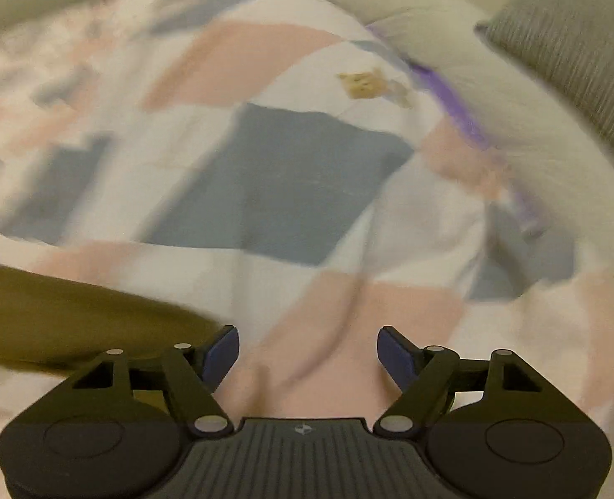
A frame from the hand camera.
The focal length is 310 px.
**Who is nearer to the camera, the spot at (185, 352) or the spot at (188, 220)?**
The nearer to the camera, of the spot at (185, 352) and the spot at (188, 220), is the spot at (185, 352).

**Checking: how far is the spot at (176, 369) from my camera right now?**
The camera depth at the spot at (176, 369) is 3 inches.

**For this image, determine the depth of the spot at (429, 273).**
The camera is separated from the spot at (429, 273) by 9 inches.

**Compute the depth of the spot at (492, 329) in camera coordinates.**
Relative to the camera, the spot at (492, 329) sits at a depth of 8 inches.

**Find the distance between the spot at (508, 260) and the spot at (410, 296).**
The real-world distance between the spot at (508, 260) and the spot at (410, 296) is approximately 4 inches.

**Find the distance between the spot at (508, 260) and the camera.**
From the lens, the spot at (508, 260) is about 9 inches away.

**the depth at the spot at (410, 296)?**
The spot at (410, 296) is at a depth of 9 inches.

